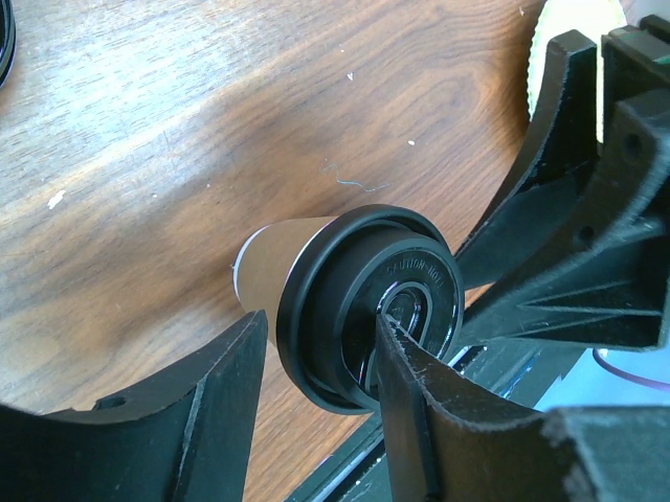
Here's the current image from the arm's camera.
Distance of the surface at column 64, row 202 from the lens? (Unit: mm) Tell me briefly. -> Somewhere near 179 mm.
Distance of the surface at column 577, row 161 from the lens? (Unit: mm) Tell me briefly. -> Somewhere near 163 mm.
Distance of the surface at column 628, row 327 from the lens? (Unit: mm) Tell me briefly. -> Somewhere near 160 mm.
Distance of the surface at column 227, row 104 from the lens? (Unit: mm) Tell me briefly. -> Somewhere near 213 mm.
